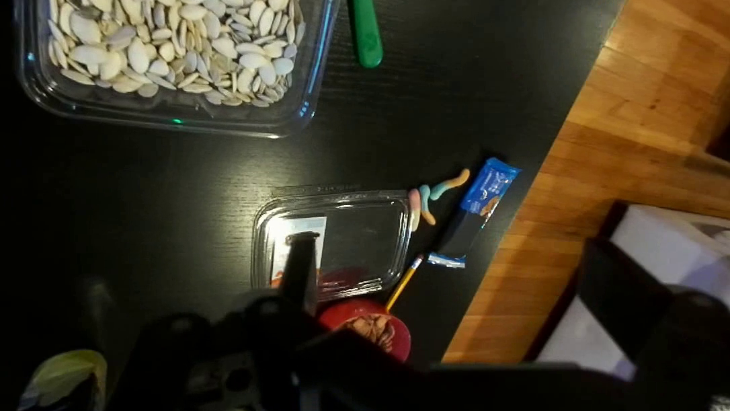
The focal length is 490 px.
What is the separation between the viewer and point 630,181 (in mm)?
2006

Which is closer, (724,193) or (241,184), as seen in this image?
(241,184)

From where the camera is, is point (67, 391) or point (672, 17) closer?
point (67, 391)

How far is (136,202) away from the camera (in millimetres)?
410

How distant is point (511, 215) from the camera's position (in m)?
0.618

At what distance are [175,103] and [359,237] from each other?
0.820 ft

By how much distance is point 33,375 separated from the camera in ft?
1.470

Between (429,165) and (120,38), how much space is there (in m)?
0.313

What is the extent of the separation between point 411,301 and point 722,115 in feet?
6.731

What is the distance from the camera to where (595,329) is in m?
2.009

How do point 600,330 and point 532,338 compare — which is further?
point 532,338

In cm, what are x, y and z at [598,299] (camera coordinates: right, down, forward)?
(7.0, 2.8, 15.0)

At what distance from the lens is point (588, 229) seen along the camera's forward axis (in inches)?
81.00

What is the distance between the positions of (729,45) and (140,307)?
2.181m

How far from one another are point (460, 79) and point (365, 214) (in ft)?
0.546

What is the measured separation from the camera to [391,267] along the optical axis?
22.57 inches

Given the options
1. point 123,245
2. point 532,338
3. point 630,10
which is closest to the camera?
point 123,245

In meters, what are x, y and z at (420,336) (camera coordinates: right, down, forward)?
(0.074, 0.175, 0.664)

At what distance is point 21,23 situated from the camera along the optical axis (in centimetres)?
30.8

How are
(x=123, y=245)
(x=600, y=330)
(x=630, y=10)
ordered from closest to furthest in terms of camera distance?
(x=123, y=245) → (x=630, y=10) → (x=600, y=330)

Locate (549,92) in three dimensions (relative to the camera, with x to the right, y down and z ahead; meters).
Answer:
(0.201, -0.124, 0.539)

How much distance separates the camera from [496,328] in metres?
2.155

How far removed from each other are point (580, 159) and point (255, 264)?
1.616m
